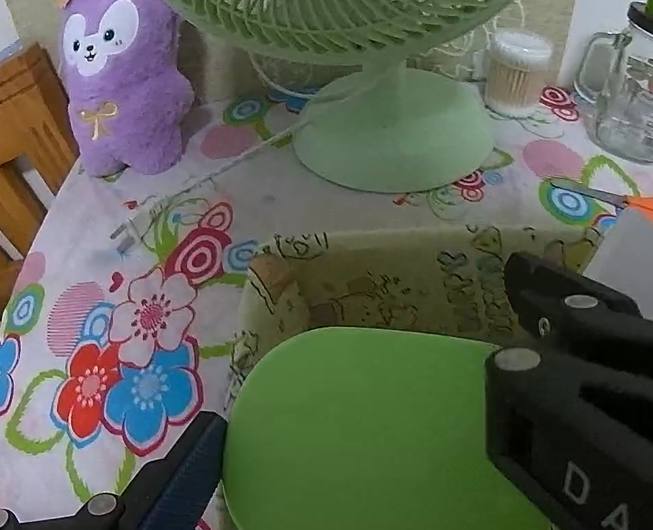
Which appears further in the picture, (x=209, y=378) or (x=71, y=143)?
(x=71, y=143)

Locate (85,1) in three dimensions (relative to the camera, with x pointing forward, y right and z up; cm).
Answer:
(28.2, -22.6, 23.8)

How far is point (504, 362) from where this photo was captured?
5.8 centimetres

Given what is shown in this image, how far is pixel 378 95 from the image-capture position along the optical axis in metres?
0.315

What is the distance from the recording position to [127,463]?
0.695 ft

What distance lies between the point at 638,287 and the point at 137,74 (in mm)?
371

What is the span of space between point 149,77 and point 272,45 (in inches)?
6.24

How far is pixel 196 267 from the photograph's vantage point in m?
0.294

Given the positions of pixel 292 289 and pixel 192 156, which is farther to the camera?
pixel 192 156

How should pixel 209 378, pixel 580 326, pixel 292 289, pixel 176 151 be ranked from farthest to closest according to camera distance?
pixel 176 151, pixel 209 378, pixel 292 289, pixel 580 326

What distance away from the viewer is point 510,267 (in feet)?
0.381

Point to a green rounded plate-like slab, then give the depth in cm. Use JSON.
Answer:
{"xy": [384, 452], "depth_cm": 9.9}

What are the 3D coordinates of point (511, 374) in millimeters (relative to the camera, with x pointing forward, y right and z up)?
(56, 27, -16)

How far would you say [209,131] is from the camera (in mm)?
400

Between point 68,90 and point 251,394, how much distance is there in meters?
0.366

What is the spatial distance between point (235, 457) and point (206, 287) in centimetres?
19.0

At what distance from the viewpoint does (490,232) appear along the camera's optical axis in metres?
0.153

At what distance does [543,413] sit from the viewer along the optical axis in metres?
0.049
